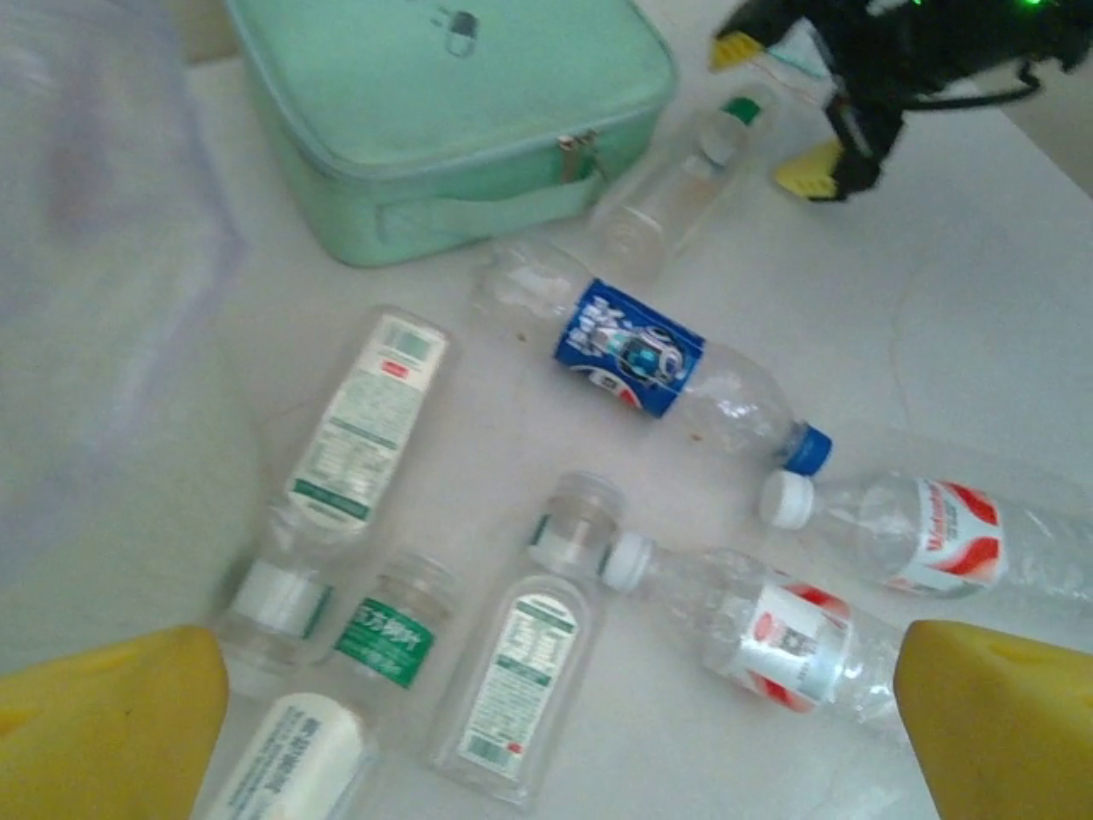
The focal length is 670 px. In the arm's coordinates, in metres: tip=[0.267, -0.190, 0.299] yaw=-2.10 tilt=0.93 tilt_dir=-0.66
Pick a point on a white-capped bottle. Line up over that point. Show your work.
White-capped bottle: pixel (943, 538)
Going straight down, the gripper lands at: (476, 720)
Offset right in the picture ≈ 0.244 m
Offset up in the picture ≈ 0.086 m
Picture right, in the arm's axes = (cos(yaw), sin(yaw)) = (cos(-2.10), sin(-2.10)) = (-0.505, -0.863)
Picture up, in the arm's axes = (-sin(yaw), cos(yaw)) = (0.863, -0.505)
Move = offset right * picture right + offset up * picture up = 0.244 * (-0.505, -0.863) + 0.086 * (0.863, -0.505) = (-0.049, -0.254) m
New position = tip + move = (0.267, -0.190) + (-0.049, -0.254) = (0.218, -0.444) m
Length of the move = sqrt((-0.049)^2 + (-0.254)^2) = 0.259 m
Already lined up (within 0.02 m)? 0.259 >= 0.02, so no
